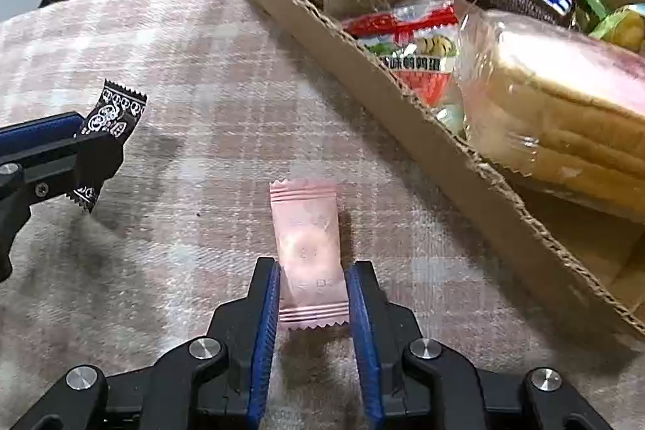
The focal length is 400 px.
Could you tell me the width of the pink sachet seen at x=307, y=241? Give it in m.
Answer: 0.019 meters.
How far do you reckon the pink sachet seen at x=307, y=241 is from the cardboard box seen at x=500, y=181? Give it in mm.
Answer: 60 millimeters.
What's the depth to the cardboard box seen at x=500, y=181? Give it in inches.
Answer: 3.4 inches.
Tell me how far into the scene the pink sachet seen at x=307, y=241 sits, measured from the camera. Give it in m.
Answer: 0.122 meters.
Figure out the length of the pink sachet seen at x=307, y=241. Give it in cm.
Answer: 4.7 centimeters.
